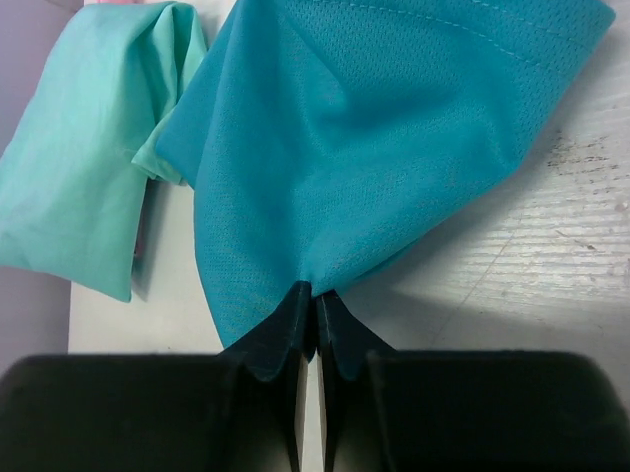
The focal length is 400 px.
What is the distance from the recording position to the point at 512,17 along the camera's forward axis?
0.109m

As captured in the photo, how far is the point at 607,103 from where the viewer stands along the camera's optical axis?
0.110 meters

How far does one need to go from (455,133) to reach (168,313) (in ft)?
0.768

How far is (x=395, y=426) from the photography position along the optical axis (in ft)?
0.096

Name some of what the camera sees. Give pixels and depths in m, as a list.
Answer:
- teal t-shirt (377, 128): 0.153 m

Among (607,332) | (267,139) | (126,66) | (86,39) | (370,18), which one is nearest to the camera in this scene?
(607,332)

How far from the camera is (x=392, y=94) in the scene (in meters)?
0.139

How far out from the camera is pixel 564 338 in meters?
0.115

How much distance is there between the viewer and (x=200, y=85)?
0.219m

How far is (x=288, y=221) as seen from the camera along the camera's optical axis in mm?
170

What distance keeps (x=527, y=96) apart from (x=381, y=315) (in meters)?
0.093

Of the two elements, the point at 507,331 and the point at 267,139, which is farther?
the point at 267,139

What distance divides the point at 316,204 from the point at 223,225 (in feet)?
0.132

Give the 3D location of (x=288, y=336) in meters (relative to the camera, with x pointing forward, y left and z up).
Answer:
(0.091, 0.006, -0.023)

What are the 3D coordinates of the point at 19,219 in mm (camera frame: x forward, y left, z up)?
(302, 230, 13)

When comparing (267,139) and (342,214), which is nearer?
(342,214)

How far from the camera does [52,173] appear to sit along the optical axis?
11.29 inches
